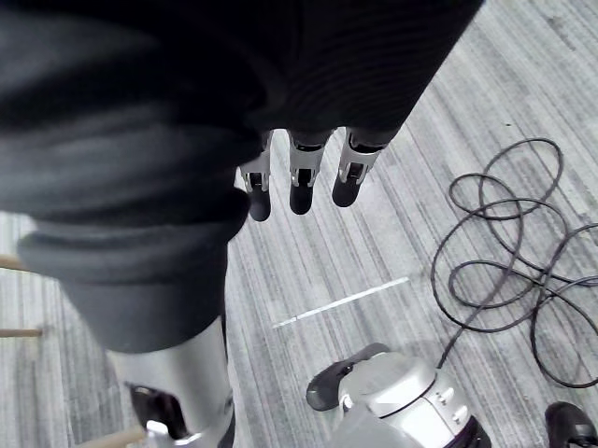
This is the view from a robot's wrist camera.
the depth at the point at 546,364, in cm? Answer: 49.1 cm
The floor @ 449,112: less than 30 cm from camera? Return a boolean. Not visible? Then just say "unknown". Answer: false
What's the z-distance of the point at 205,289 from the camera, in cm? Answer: 6.7 cm
